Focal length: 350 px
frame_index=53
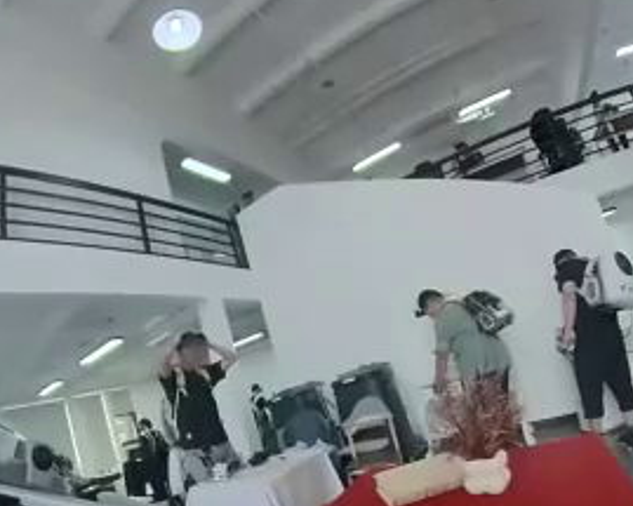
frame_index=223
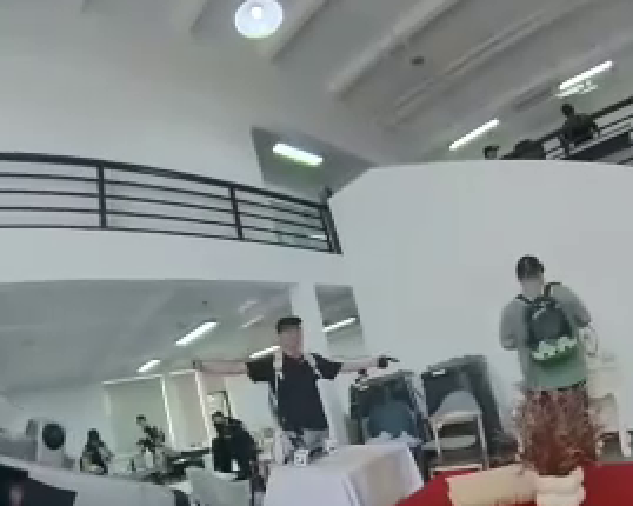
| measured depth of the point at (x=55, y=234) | 9 feet. |
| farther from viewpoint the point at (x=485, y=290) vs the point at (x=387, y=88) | The point at (x=387, y=88). |
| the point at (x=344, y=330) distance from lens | 18 feet. |
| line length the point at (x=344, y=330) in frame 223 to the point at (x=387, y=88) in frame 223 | 14 feet. |
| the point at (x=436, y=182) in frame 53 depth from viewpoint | 13 feet. |
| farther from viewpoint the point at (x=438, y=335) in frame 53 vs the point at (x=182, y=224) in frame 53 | The point at (x=182, y=224) in frame 53. |
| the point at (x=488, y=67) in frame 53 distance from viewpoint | 20 feet. |
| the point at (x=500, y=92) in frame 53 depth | 20 feet. |
